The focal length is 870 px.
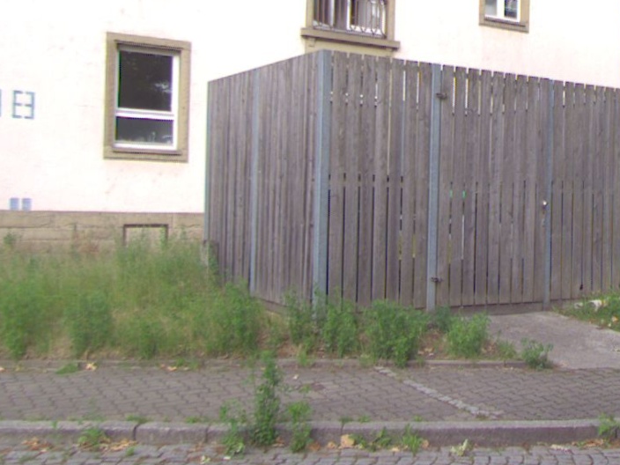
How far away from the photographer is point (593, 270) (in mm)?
9832

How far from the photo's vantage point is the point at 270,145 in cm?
939

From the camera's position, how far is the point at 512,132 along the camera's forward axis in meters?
9.20

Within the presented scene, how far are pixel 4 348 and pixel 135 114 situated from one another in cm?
989

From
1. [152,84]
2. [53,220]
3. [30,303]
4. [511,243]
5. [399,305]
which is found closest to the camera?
[30,303]

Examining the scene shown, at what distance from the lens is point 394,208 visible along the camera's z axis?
866 centimetres

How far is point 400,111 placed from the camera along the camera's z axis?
8.64 m

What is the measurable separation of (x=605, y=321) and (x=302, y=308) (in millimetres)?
3249

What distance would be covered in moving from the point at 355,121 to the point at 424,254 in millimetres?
1485

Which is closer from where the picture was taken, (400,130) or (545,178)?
(400,130)

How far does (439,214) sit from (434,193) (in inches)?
8.5

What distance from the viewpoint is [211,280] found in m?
10.1

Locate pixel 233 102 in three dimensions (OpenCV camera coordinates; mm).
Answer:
(-845, -1449, 10399)

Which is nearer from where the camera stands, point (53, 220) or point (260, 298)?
point (260, 298)

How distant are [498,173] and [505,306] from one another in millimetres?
1384

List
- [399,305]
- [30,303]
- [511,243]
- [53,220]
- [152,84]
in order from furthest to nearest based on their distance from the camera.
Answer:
[152,84] > [53,220] > [511,243] > [399,305] > [30,303]

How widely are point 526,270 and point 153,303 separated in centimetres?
389

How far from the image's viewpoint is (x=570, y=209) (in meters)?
9.63

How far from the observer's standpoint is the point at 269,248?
9383 mm

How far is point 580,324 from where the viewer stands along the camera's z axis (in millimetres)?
8661

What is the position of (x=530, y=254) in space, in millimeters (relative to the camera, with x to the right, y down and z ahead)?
(2417, 246, 9370)

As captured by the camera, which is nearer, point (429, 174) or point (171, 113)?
point (429, 174)

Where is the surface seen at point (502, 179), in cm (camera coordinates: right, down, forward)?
(205, -54, 913)
